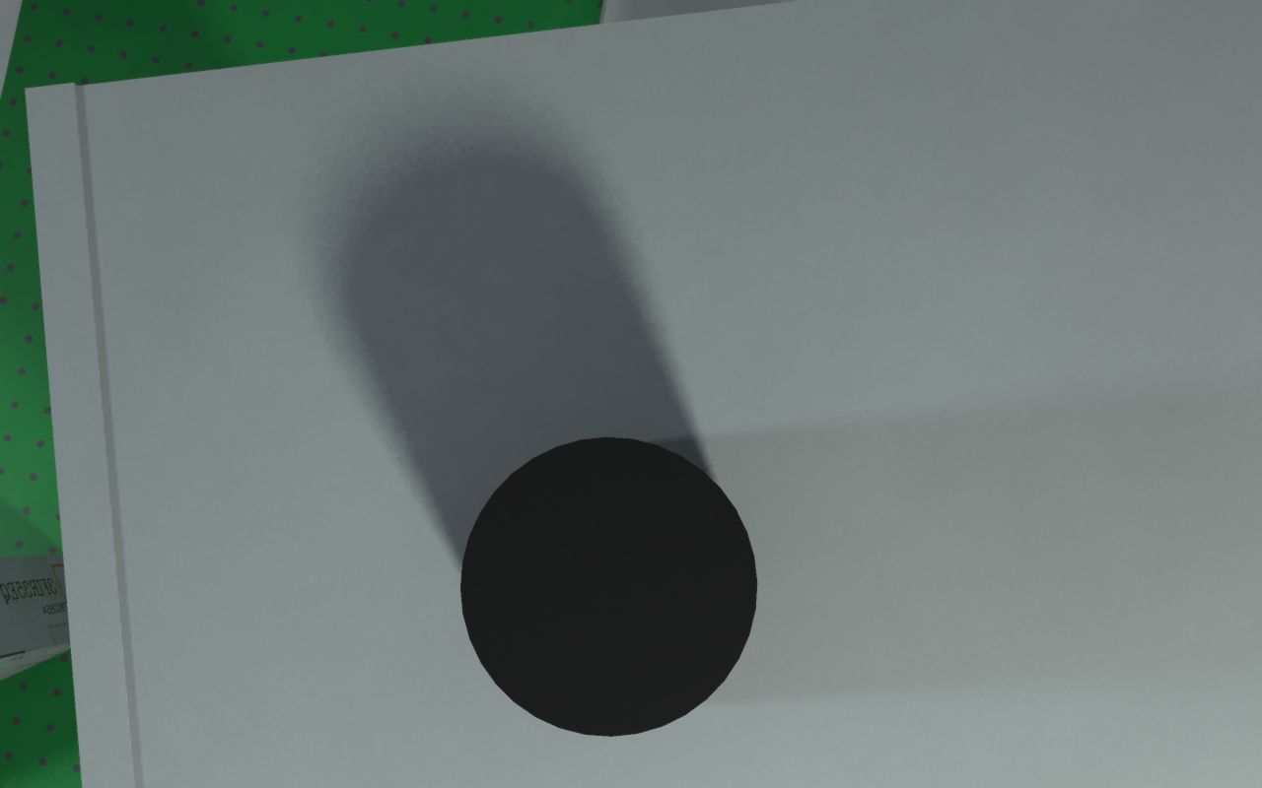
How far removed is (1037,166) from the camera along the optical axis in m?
0.241

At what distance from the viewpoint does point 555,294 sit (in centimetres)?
23.9

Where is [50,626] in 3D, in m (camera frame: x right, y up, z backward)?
(-0.225, -0.090, -0.510)

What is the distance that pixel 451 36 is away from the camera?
0.573 m

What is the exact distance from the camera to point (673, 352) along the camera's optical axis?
9.37 inches

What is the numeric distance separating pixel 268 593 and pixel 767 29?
137 mm

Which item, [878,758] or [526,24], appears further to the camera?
[526,24]

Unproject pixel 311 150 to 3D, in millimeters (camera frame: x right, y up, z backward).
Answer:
(-59, 45, -241)

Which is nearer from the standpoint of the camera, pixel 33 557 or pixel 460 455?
pixel 460 455

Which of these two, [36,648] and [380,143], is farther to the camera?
[36,648]

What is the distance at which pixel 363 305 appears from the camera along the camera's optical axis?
0.783 feet

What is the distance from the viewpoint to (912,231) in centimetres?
24.0

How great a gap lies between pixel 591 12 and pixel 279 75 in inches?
13.84

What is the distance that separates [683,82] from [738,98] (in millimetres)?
11

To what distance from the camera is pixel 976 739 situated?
232 mm

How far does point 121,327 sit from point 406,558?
0.067m

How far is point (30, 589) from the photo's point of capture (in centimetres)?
50.7

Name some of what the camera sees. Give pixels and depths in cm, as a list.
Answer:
- cylinder [608,586]: 20.6 cm
